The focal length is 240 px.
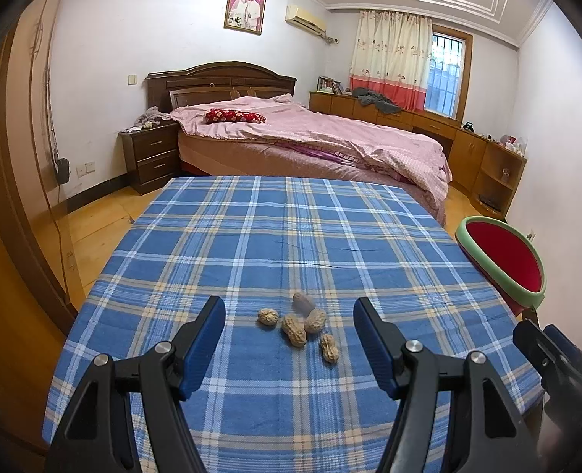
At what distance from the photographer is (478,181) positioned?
2.065 metres

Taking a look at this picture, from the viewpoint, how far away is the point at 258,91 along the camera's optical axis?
237.6cm

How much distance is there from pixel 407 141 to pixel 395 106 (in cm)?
168.2

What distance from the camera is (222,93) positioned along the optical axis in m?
2.021

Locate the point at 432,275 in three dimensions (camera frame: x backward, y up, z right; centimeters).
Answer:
(-27.9, -5.3, 19.4)

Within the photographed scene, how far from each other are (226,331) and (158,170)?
1841 millimetres

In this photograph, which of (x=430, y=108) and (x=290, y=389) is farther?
(x=430, y=108)

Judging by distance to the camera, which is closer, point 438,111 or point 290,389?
point 290,389

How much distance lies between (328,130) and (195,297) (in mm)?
1506

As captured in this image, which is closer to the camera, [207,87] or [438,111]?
[207,87]

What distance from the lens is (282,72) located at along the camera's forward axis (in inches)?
103.34

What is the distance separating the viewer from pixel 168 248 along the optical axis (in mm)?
285

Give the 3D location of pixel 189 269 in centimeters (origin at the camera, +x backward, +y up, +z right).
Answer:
(-25.8, -3.9, -12.0)

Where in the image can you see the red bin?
[505, 266]

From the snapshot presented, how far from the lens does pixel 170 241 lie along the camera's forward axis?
0.298 metres

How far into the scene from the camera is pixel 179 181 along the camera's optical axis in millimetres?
469

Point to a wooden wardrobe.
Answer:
(12, 178)

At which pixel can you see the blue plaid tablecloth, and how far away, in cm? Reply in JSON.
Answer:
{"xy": [280, 239], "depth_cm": 32.2}

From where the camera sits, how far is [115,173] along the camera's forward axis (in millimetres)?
1563

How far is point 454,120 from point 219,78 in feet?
10.361
